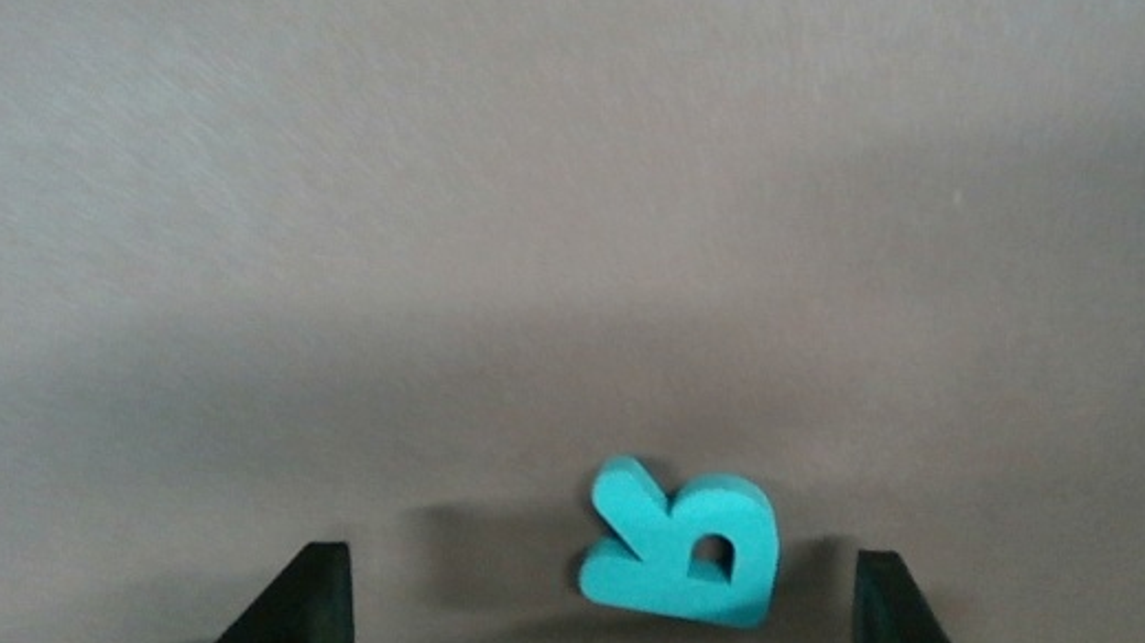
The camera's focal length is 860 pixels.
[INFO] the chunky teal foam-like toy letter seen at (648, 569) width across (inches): 1.1
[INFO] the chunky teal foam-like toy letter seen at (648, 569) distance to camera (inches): 5.8
